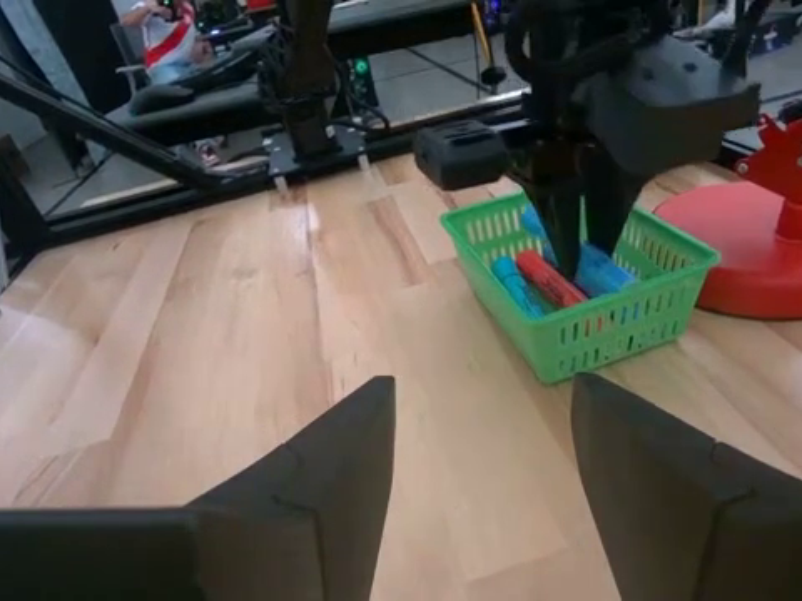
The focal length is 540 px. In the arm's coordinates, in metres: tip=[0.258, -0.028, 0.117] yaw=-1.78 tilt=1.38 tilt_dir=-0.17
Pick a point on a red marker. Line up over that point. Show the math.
Red marker: pixel (552, 277)
Where the gripper would land: below the picture
Gap right in the picture ≈ 0.047 m
Gap up in the picture ≈ 0.233 m
Picture right, in the arm's axes = (cos(yaw), sin(yaw)) = (cos(-1.78), sin(-1.78)) = (-0.208, -0.978)
Picture up, in the arm's axes = (-sin(yaw), cos(yaw)) = (0.978, -0.208)
Move = gap right · picture right + gap up · picture up = 0.047 · (-0.208, -0.978) + 0.233 · (0.978, -0.208) = (0.218, -0.094) m
Target = tip + move = (0.258, -0.028) + (0.218, -0.094) = (0.476, -0.122) m
Length of the move = √(0.218² + (-0.094)²) = 0.237 m
Lined up to begin with (within 0.02 m)? 0.237 ≥ 0.02, so no
